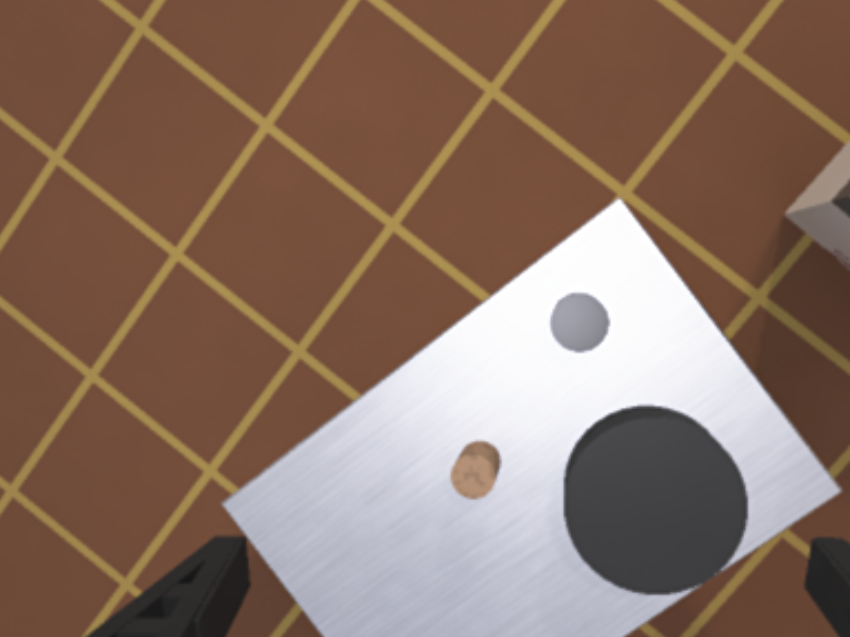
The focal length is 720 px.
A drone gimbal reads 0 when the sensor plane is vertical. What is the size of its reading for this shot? 78 degrees.
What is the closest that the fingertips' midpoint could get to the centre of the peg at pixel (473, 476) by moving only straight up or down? 1.3 cm.
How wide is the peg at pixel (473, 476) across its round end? 0.9 cm.
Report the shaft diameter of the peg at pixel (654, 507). 3.4 cm.
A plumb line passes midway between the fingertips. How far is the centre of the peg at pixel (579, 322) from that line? 3.5 cm.
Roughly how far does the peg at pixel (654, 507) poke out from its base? 1.3 cm.
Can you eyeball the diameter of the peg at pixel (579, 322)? 1.1 cm.
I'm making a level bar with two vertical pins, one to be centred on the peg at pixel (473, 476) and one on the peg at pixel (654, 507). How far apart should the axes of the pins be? 3.5 cm.
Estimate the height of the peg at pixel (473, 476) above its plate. 1.2 cm.
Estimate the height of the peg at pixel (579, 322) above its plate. 1.0 cm.
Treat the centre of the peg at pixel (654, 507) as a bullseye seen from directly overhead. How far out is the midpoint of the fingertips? 2.2 cm.
